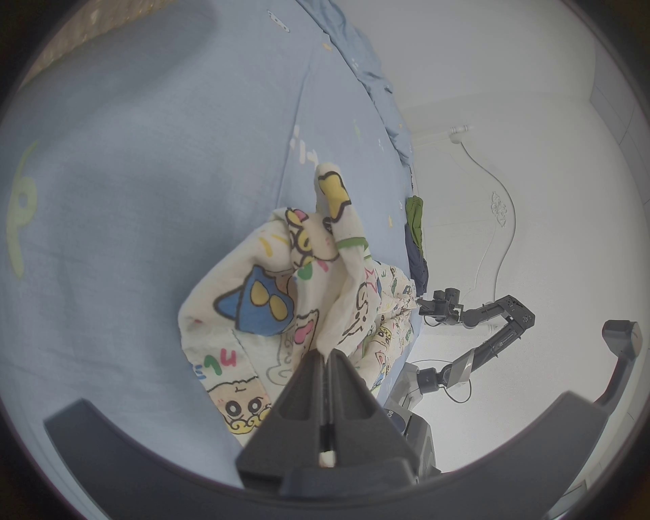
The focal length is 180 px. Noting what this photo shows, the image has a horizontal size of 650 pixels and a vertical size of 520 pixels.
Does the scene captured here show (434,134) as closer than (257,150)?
No

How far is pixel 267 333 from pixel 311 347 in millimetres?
25

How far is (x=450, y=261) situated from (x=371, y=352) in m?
1.037

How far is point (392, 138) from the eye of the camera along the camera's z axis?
66.4cm

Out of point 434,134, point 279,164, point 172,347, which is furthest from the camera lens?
point 434,134

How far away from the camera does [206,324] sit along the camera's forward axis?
0.220ft

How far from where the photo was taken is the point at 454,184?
0.953 metres

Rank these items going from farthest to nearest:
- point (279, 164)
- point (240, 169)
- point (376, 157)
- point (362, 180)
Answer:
point (376, 157), point (362, 180), point (279, 164), point (240, 169)

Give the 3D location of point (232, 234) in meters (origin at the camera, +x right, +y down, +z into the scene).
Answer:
(-0.052, -0.015, 0.092)

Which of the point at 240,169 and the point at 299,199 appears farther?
the point at 299,199

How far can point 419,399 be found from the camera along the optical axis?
44.0 cm

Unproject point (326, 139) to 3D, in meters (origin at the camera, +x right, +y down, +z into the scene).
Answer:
(0.002, -0.147, 0.189)

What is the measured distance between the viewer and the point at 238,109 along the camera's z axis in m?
0.091

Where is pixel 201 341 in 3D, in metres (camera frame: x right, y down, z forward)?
(-0.057, 0.038, 0.067)

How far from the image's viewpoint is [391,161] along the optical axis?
57.2cm

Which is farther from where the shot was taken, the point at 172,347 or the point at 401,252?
the point at 401,252

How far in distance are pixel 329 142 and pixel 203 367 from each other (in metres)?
0.248

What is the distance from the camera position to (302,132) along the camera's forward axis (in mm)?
149

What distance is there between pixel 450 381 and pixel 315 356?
574 millimetres

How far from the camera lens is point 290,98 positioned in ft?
0.448

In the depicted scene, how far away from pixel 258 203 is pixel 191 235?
4.8 cm

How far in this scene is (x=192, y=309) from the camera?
62 mm

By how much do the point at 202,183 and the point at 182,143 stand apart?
2.6cm
